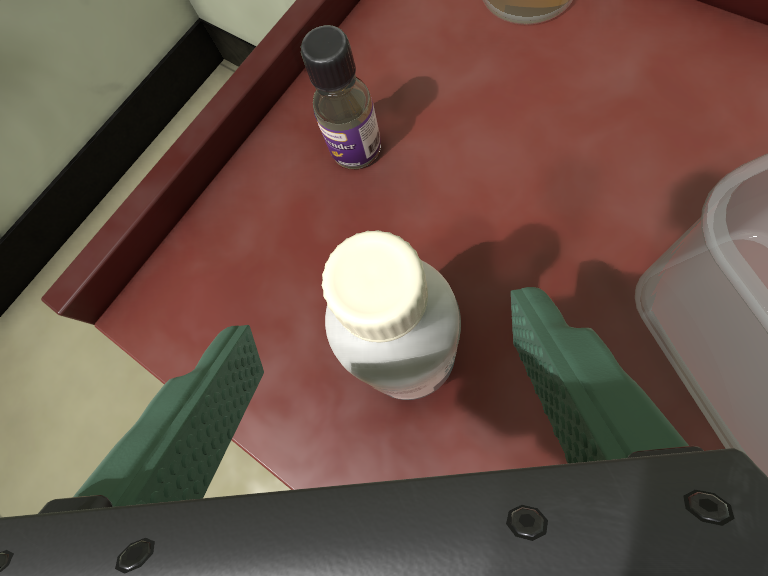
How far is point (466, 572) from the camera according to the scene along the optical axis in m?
0.050

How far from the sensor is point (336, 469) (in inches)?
9.07

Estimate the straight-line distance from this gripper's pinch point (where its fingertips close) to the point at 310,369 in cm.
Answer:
10.7

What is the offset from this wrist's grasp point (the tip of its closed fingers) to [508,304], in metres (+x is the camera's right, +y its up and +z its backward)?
(0.069, 0.006, -0.092)

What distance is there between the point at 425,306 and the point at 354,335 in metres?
0.022

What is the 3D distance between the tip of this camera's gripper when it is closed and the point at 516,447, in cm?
11.7

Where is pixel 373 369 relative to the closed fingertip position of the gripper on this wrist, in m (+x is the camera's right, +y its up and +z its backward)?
(-0.002, -0.011, 0.007)

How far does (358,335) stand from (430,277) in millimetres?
37

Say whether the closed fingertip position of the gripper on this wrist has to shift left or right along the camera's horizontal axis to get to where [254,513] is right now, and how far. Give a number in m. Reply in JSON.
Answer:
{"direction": "left", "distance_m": 0.017}

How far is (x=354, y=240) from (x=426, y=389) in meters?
0.092

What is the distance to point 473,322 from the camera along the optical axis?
0.243 meters

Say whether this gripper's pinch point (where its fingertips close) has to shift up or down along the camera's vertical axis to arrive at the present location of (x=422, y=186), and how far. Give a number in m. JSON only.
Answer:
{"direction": "up", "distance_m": 0.077}

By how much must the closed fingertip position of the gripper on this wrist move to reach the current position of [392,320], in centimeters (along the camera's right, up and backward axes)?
(0.3, 0.7, 4.2)

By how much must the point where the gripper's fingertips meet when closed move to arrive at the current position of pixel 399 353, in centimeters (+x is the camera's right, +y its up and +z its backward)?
(0.6, -0.5, 1.3)

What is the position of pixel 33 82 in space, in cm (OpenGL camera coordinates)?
(-49.1, 28.8, -62.6)

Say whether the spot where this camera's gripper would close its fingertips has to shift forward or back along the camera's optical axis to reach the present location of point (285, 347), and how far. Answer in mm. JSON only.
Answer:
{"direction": "forward", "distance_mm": 100}

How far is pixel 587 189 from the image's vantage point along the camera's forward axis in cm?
25.7

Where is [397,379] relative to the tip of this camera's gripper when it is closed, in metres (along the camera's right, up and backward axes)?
(0.005, -0.015, 0.005)

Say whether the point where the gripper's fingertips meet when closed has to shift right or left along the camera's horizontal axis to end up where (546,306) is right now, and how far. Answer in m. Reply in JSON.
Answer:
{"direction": "right", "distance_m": 0.048}

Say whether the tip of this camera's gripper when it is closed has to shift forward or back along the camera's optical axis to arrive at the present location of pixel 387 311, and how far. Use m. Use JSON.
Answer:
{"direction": "back", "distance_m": 0.042}
